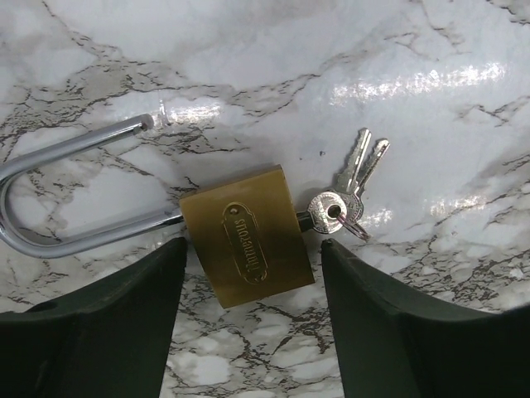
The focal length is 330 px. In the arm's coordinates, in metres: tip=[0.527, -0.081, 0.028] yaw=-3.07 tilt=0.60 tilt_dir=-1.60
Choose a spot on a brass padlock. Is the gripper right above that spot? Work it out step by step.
Brass padlock: pixel (242, 221)
Going straight down, the gripper lands at: (253, 243)
Offset right in the image ≈ -0.005 m
Offset up in the image ≈ 0.014 m
Image right, in the arm's axes = (cos(yaw), sin(yaw)) = (cos(-3.07), sin(-3.07)) = (-0.997, -0.072)
Image up, in the arm's axes = (-sin(yaw), cos(yaw)) = (0.072, -0.997)
Move = offset right × image right + offset up × image up = -0.005 × (-0.997, -0.072) + 0.014 × (0.072, -0.997) = (0.006, -0.014) m
New position = tip + move = (0.527, -0.081) + (0.006, -0.014) = (0.533, -0.095) m
Distance to move = √(0.006² + (-0.014)²) = 0.015 m
Lined up (within 0.02 m)? 0.015 < 0.02, so yes
